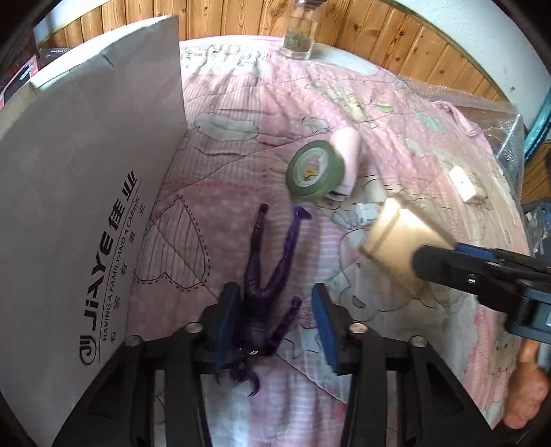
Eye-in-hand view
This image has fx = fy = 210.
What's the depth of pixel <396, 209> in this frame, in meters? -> 0.110 meters.
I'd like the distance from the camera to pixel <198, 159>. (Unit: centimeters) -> 16.5 centimeters.
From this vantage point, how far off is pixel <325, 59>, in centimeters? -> 34.5 centimeters.
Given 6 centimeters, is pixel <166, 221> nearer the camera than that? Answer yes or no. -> No.
